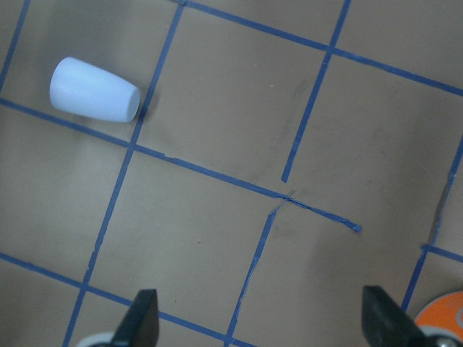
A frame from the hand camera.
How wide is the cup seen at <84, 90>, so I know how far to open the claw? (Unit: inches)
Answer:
The span of the cup seen at <84, 90> from edge to edge is 2.8 inches.
